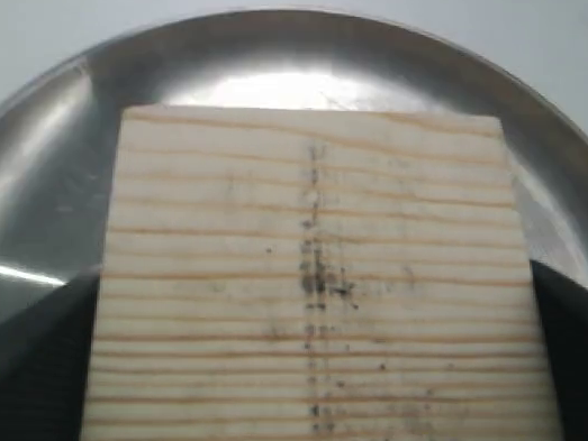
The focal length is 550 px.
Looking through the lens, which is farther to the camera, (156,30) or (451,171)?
(156,30)

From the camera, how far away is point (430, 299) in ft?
0.317

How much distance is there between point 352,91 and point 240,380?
153mm

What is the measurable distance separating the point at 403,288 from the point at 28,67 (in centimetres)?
18.9

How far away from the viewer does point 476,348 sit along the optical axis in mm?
95

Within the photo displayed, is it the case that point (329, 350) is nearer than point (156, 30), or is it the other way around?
point (329, 350)

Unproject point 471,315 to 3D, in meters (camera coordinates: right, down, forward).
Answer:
(0.031, 0.016, 0.097)

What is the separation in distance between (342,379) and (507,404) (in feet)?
0.091

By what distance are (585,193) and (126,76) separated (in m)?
0.173

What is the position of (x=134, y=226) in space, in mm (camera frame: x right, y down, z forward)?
(-27, 1, 97)

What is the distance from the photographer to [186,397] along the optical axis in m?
0.088

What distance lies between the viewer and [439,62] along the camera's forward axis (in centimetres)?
21.5

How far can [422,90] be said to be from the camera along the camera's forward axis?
0.217 meters

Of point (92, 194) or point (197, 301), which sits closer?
point (197, 301)

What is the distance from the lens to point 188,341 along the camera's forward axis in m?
0.090

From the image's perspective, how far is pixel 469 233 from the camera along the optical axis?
4.02 inches

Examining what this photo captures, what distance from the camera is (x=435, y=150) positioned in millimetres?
107
